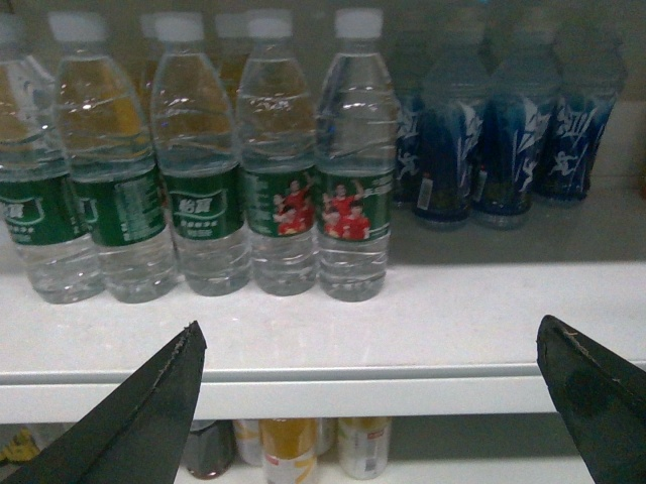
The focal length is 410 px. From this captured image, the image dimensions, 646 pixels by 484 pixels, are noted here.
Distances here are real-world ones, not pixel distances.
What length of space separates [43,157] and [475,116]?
389mm

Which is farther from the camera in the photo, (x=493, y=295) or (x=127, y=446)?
(x=493, y=295)

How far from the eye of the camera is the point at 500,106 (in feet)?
1.39

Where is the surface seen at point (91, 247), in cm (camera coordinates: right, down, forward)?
(-20.8, -0.5, 34.3)

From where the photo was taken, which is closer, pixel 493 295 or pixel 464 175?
pixel 493 295

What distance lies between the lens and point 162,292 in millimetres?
361

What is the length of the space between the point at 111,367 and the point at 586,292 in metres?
0.40

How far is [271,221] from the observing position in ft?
1.06

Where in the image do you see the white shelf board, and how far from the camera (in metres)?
(404, 332), 0.324 metres

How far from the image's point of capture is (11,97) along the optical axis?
275 mm

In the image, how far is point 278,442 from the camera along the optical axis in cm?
42.9

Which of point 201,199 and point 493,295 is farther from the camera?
point 493,295

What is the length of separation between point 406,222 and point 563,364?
1.363 feet

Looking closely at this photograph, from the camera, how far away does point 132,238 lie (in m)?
0.32

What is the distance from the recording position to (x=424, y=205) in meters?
0.47

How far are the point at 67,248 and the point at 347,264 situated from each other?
23.2cm

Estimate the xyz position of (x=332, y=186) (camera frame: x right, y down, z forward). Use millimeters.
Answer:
(-2, -50, 303)

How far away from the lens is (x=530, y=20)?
395 millimetres
